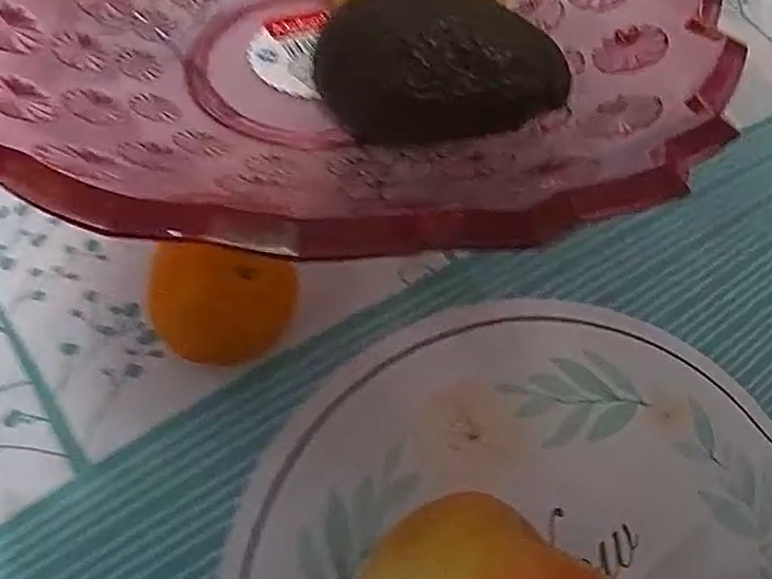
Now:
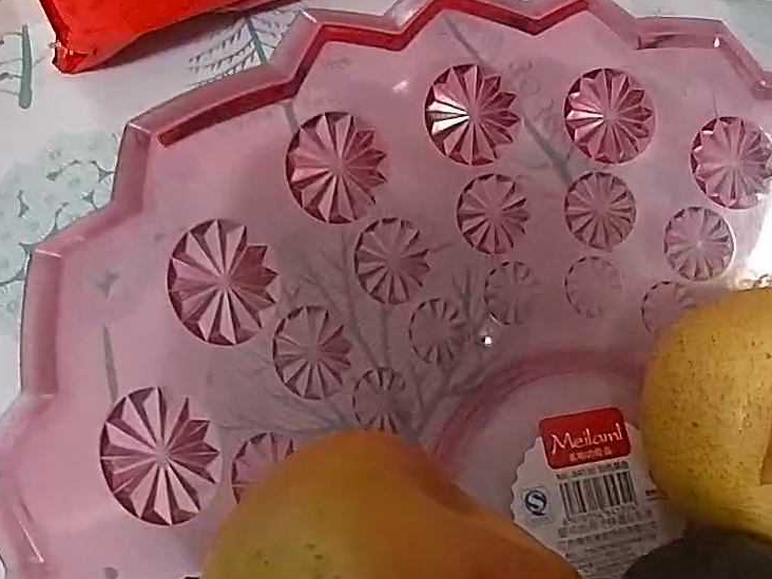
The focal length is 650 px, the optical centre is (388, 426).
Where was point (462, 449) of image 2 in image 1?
[211, 44]
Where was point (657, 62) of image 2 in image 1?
out of view
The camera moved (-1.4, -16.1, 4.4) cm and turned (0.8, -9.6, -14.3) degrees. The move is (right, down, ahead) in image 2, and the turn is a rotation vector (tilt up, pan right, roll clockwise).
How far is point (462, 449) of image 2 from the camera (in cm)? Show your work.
In image 1: (211, 44)
Lens distortion: too large to triangulate
Estimated depth ~ 17.9 cm
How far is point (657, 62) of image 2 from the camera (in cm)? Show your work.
In image 1: out of view, so can't triangulate
Estimated depth ~ 16.1 cm
